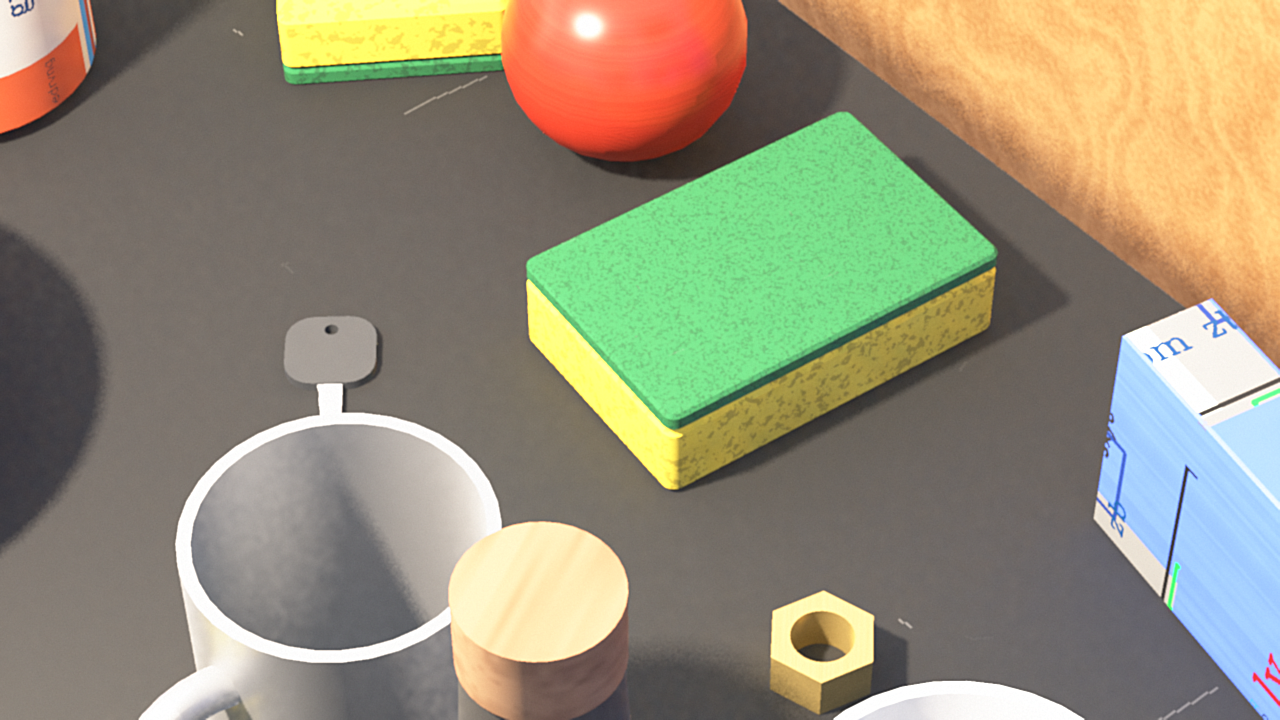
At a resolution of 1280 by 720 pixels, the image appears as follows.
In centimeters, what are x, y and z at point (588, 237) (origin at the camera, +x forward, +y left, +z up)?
(85.8, 1.4, 3.4)

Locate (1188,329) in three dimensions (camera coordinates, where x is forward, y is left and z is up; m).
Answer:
(0.775, -0.138, 0.008)

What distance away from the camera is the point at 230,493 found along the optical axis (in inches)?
27.41

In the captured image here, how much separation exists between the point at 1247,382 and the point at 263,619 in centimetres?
24.8

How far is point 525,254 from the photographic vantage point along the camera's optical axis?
2.945 feet

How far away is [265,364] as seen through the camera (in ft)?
2.848

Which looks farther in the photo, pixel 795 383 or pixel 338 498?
pixel 795 383

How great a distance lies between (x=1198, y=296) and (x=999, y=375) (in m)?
0.488

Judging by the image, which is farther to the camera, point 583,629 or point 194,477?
point 194,477

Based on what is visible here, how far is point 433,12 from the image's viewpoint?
933mm

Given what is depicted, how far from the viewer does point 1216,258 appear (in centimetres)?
130.7

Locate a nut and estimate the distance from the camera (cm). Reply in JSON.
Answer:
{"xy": [823, 628], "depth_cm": 79.4}

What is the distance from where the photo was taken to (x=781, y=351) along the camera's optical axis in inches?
32.59

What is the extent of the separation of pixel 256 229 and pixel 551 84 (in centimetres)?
9.8

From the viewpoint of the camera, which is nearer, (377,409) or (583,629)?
(583,629)

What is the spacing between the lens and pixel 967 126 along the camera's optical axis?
4.618 feet

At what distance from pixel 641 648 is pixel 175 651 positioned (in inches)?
4.76

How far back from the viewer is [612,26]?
875 millimetres
